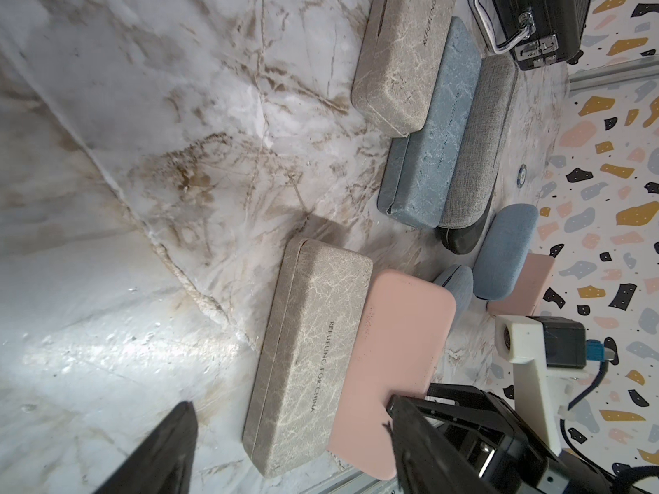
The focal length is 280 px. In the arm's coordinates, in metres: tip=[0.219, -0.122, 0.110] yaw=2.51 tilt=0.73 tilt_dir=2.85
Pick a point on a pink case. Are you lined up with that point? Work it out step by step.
Pink case: at (392, 364)
Where the gripper would land, going straight down: (190, 313)
Gap right in the picture ≈ 0.142 m
Gap up in the picture ≈ -0.066 m
Picture right, in the arm's axes = (cos(yaw), sin(yaw)) = (cos(2.51), sin(2.51)) = (-0.807, 0.590)
Picture up, in the arm's axes = (-sin(yaw), cos(yaw)) = (-0.590, -0.807)
Move = gap right × picture right + gap up × picture up = 0.142 × (-0.807, 0.590) + (-0.066) × (-0.590, -0.807) = (-0.076, 0.137) m
Goal = tip + move = (0.219, -0.122) + (-0.076, 0.137) = (0.143, 0.015) m
Distance to move = √((-0.076)² + 0.137²) = 0.157 m
Lined up (within 0.02 m)? 0.157 ≥ 0.02, so no
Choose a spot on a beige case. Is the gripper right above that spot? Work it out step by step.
Beige case: at (309, 351)
Where the gripper would land, going straight down: (190, 313)
Gap right in the picture ≈ 0.066 m
Gap up in the picture ≈ -0.033 m
Picture right, in the arm's axes = (cos(yaw), sin(yaw)) = (cos(2.51), sin(2.51)) = (-0.807, 0.590)
Picture up, in the arm's axes = (-sin(yaw), cos(yaw)) = (-0.590, -0.807)
Move = gap right × picture right + gap up × picture up = 0.066 × (-0.807, 0.590) + (-0.033) × (-0.590, -0.807) = (-0.034, 0.066) m
Goal = tip + move = (0.219, -0.122) + (-0.034, 0.066) = (0.185, -0.056) m
Distance to move = √((-0.034)² + 0.066²) = 0.074 m
Lined up (within 0.02 m)? 0.074 ≥ 0.02, so no
